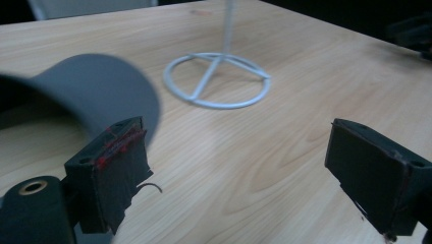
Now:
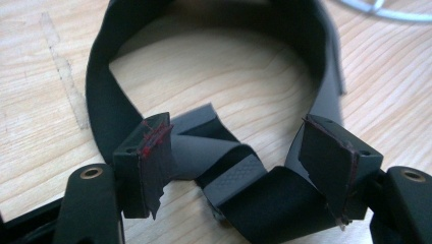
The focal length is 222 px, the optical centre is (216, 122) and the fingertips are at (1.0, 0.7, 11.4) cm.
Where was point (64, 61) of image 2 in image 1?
out of view
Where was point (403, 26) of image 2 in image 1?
[213, 112]
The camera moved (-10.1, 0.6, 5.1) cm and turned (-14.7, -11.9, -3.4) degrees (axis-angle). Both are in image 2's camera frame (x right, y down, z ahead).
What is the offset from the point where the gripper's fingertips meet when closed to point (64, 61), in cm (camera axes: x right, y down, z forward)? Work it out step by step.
Same point in image 1: out of view, so can't triangulate
Estimated depth ≈ 16.5 cm
Right of the camera = (x - centre x) × depth / focal length = (64 - 216) × 16.5 / 222 = -11.3 cm
Down from the camera = (y - centre y) × depth / focal length = (61 - 122) × 16.5 / 222 = -4.5 cm
Offset = (right, down, depth) - fingertips = (-11.3, -4.5, 16.5) - (1.0, 0.7, 11.4) = (-12.3, -5.2, 5.1) cm
Is that point where the fingertips would close? no
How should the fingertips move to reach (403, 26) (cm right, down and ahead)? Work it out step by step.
Same point in image 1: (213, 112)
Lens distortion: small
Corrected for the turn = (213, 112) rotated by (14.7, 11.9, 3.4) degrees = (263, 53)
Disparity in x = 263 - 403 = -140 px
Pixels from centre = 263 - 216 = 47 px
Depth = (focal length × move right - pixels from centre × move ahead) / disparity = (222 × (-10.1) - 47 × 5.1) / (-140) = (-2242.2 - 239.7) / (-140) = -2481.9 / (-140) = 17.7 cm
Right of the camera ≈ 15.1 cm
Down from the camera ≈ -7.7 cm
Offset = (right, down, depth) - fingertips = (15.1, -7.7, 17.7) - (1.0, 0.7, 11.4) = (14.1, -8.4, 6.3) cm
Is that point where the fingertips would close? no
